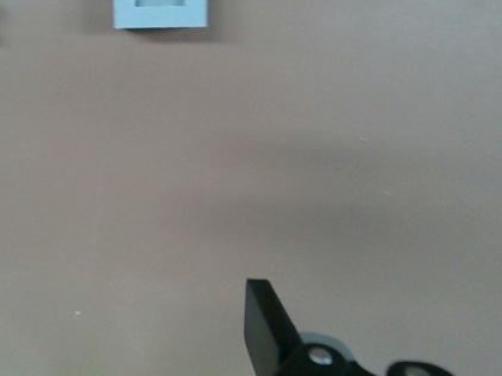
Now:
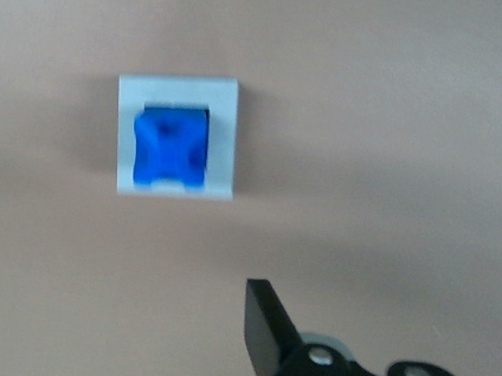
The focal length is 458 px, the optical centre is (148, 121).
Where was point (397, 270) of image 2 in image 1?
[336, 97]
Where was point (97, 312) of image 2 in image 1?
[96, 160]
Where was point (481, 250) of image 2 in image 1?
[399, 74]
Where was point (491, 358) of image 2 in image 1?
[409, 160]
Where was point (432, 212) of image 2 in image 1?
[361, 47]
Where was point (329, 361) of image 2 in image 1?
on the gripper
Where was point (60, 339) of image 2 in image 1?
[67, 187]
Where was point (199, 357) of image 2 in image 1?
[184, 188]
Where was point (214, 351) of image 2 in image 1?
[196, 181]
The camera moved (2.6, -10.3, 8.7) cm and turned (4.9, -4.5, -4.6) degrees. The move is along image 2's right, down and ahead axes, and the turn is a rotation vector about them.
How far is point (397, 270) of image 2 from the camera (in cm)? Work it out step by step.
Same point in image 1: (336, 97)
Lens distortion: small
Without the rotation = (336, 97) rotated by (-4.9, 4.5, 4.6) degrees = (379, 153)
Disparity in y = 153 - 270 = -117 px
Pixels from centre = 153 - 121 = 32 px
Depth = (focal length * move down - pixels from centre * move ahead) / disparity = (458 * (-10.3) - 32 * 8.7) / (-117) = (-4717.4 - 278.4) / (-117) = -4995.8 / (-117) = 42.7 cm
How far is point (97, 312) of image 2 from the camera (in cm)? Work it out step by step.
Same point in image 1: (96, 160)
Lens distortion: small
Without the rotation = (96, 160) rotated by (-4.9, 4.5, 4.6) degrees = (127, 197)
Disparity in y = 197 - 312 = -115 px
Pixels from centre = 197 - 121 = 76 px
Depth = (focal length * move down - pixels from centre * move ahead) / disparity = (458 * (-10.3) - 76 * 8.7) / (-115) = (-4717.4 - 661.2) / (-115) = -5378.6 / (-115) = 46.8 cm
